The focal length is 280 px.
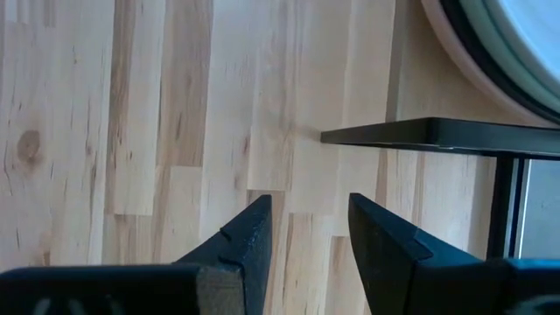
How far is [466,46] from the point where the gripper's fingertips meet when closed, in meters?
0.089

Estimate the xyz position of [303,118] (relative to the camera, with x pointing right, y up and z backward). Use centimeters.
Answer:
(1.9, 3.9, -28.5)

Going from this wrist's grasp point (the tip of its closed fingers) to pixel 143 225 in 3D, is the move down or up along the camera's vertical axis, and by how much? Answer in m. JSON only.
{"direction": "down", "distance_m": 0.046}

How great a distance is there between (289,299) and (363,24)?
0.294 m

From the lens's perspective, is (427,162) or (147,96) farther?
(427,162)

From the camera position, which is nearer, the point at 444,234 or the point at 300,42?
the point at 300,42

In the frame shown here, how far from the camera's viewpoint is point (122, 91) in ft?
0.858

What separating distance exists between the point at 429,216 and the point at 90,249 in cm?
34.5

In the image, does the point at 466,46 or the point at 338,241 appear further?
the point at 338,241

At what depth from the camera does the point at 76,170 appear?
0.260 metres

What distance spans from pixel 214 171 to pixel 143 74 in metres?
0.111

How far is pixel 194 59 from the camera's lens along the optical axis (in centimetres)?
26.8

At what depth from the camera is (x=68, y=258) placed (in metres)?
0.263

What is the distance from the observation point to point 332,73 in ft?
0.941

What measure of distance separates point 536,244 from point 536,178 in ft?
0.245

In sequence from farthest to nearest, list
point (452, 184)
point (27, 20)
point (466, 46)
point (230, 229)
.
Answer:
point (452, 184) → point (27, 20) → point (466, 46) → point (230, 229)

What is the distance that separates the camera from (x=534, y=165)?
0.306m

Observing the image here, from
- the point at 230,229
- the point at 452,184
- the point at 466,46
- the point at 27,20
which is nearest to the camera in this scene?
the point at 230,229

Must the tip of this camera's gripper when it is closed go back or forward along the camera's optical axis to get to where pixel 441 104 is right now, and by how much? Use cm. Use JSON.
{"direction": "forward", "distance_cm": 3.3}

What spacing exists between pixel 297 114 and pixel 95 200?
0.209 meters

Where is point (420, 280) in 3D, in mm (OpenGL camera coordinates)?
(29, -26, -59)

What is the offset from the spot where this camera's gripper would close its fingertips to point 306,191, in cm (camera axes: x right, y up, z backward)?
(1.2, -1.6, -18.1)

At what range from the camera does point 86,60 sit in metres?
0.256

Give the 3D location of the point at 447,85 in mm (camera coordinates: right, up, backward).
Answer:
(82, 36, -141)

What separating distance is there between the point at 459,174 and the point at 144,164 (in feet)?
1.079

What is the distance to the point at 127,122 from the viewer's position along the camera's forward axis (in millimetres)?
264

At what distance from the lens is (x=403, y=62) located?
141 millimetres
